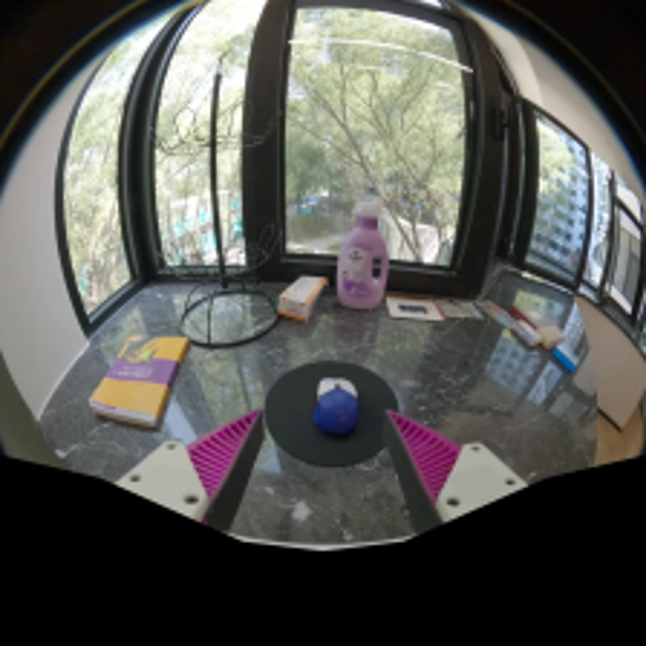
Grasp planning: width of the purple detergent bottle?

12.1 centimeters

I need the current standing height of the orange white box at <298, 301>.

5.6 centimeters

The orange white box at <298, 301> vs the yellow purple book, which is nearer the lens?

the yellow purple book

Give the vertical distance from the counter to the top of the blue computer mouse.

5.3 centimeters

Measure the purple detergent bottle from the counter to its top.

25.9 centimeters

